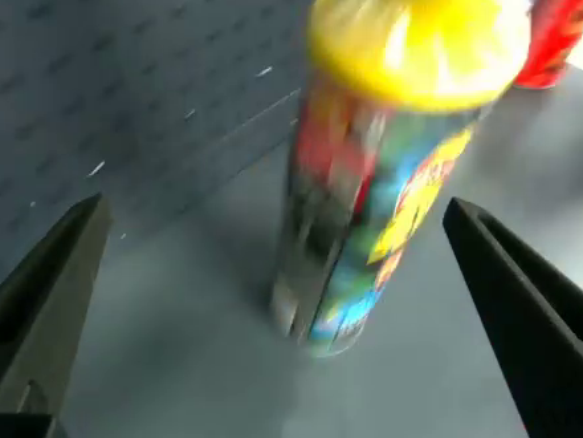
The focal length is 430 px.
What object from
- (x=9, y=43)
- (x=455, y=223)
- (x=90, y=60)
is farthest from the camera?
(x=90, y=60)

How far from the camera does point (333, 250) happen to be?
19.9 cm

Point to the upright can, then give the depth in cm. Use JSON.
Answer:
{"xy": [380, 195], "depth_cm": 16.7}

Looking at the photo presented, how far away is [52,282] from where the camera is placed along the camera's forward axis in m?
0.09

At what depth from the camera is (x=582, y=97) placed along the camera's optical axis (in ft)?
1.64

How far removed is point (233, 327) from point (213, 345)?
0.02 metres

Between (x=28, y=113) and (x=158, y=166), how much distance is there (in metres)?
0.10

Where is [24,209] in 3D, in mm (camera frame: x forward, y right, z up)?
(221, -145, 5)

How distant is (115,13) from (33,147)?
7.7 centimetres

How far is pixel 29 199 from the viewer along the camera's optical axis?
22.0 centimetres

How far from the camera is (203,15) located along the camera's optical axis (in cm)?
24.8

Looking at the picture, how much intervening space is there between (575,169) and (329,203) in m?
0.34

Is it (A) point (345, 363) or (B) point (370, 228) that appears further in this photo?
(A) point (345, 363)

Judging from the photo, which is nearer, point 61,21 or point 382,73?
point 382,73

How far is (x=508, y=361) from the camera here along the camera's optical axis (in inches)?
4.03

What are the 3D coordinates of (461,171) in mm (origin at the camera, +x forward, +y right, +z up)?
(404, 151, 41)

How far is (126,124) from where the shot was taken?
0.808 feet

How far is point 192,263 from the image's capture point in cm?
31.3
